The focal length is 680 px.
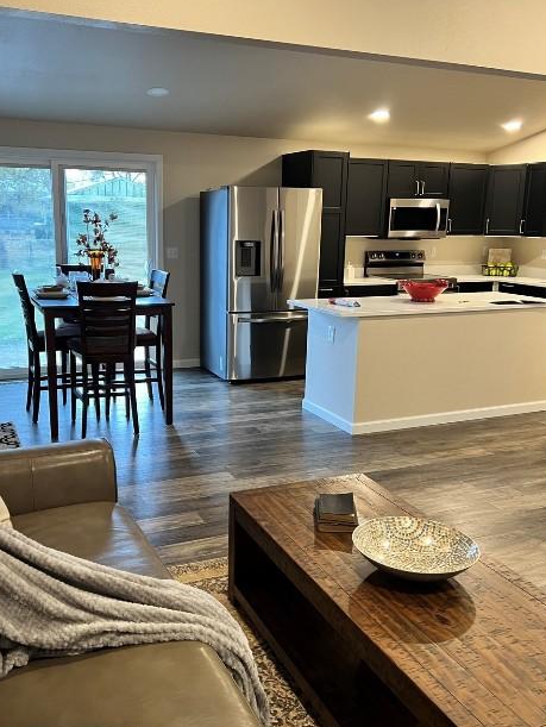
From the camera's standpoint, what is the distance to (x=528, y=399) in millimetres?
5382

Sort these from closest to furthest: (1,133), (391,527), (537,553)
(391,527), (537,553), (1,133)

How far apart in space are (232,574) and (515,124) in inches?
240

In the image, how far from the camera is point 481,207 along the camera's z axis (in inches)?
299

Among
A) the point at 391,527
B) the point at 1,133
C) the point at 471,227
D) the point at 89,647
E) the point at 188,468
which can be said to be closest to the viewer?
the point at 89,647

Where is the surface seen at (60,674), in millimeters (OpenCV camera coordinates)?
(-460, 670, 1441)

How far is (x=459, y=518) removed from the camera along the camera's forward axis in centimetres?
335

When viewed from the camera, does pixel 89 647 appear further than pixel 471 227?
No

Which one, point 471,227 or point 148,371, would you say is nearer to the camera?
point 148,371

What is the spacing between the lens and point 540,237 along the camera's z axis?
7235mm

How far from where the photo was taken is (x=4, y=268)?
5970mm

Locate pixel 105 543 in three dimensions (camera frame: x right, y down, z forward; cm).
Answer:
(-50, 54, 201)

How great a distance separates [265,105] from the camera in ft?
18.9

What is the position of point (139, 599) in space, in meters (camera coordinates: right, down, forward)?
(-0.32, 0.57, 1.61)

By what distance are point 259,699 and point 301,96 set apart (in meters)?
5.06

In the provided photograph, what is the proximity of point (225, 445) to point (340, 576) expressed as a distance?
2.53 meters

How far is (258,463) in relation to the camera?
4041mm

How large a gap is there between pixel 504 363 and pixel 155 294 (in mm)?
2709

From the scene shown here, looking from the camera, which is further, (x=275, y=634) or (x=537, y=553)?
(x=537, y=553)

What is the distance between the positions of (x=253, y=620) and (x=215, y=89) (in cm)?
431

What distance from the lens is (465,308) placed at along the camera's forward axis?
4.90m

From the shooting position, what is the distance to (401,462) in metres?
4.15

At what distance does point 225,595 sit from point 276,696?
59 centimetres
